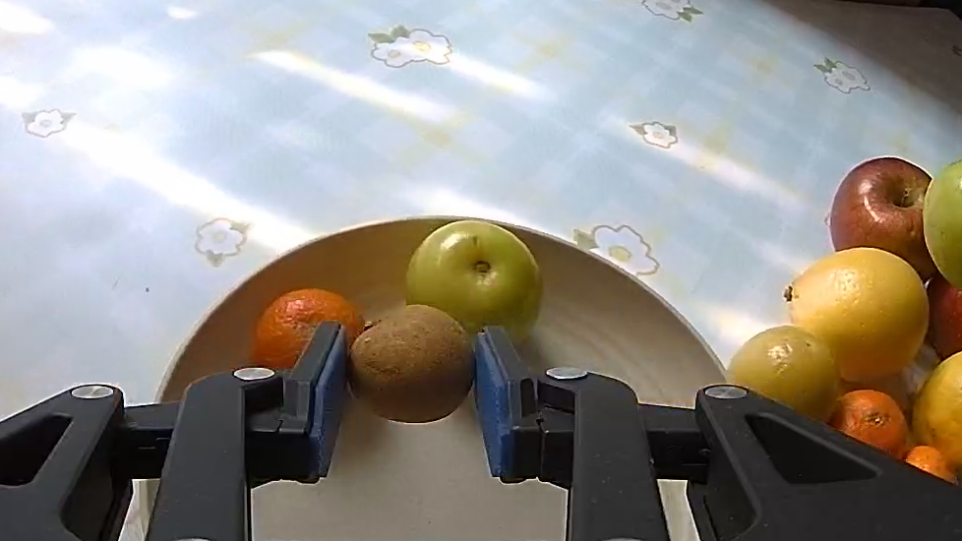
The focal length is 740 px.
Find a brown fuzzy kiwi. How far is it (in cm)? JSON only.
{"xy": [411, 363], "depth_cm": 14.6}
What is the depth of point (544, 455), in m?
0.104
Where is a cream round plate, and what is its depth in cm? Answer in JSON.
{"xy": [628, 289], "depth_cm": 26.2}
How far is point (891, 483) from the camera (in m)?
0.062
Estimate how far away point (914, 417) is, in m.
0.244
